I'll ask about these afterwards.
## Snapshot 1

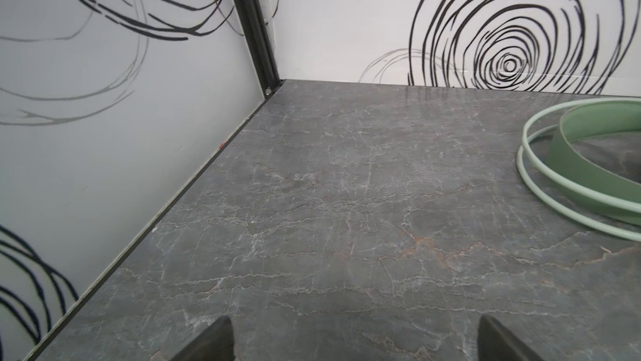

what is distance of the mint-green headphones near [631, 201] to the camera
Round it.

It's roughly 8 inches from the lens.

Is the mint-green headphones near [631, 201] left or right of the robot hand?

Right, I think.

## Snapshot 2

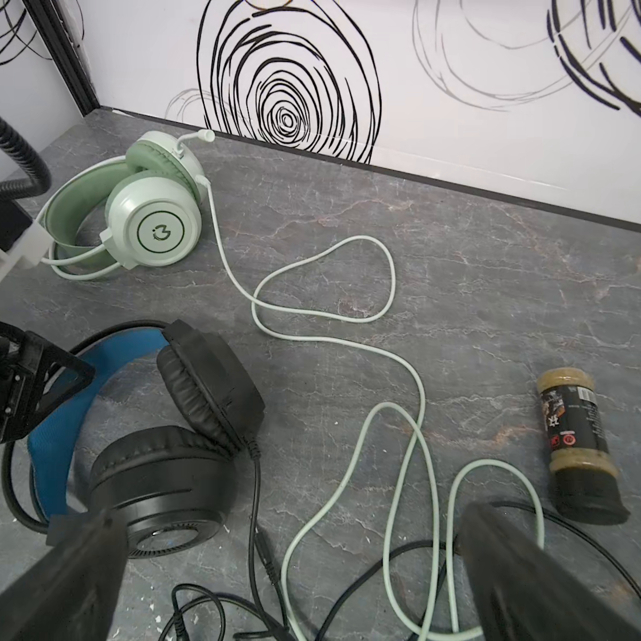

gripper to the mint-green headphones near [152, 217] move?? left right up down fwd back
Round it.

Should be 6 inches left, 0 inches up and 13 inches forward.

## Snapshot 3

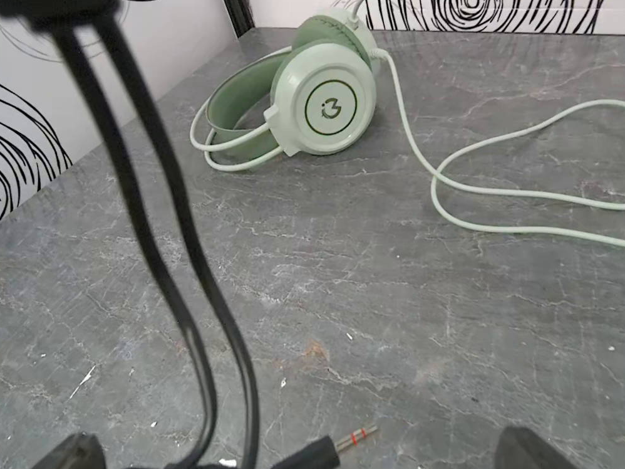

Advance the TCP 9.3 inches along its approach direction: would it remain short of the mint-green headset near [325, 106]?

yes

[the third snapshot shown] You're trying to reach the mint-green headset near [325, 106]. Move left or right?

Pretty sure it's right.

